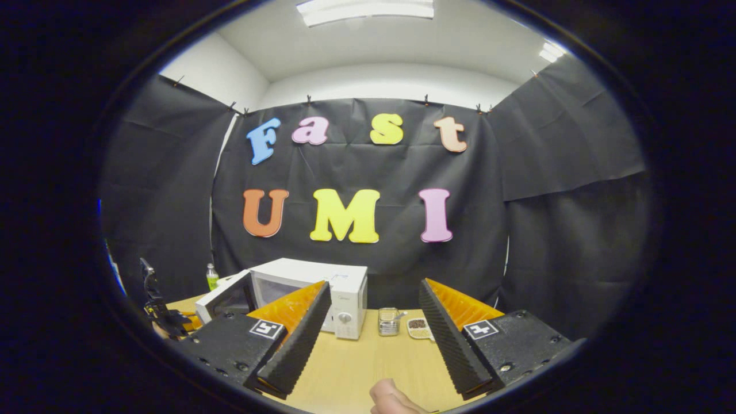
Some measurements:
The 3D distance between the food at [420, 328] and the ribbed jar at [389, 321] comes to fourteen centimetres.
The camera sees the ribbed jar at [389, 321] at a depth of fifty-four centimetres.
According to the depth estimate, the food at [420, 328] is fifty-six centimetres from the camera.
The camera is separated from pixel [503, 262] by seventy-eight centimetres.
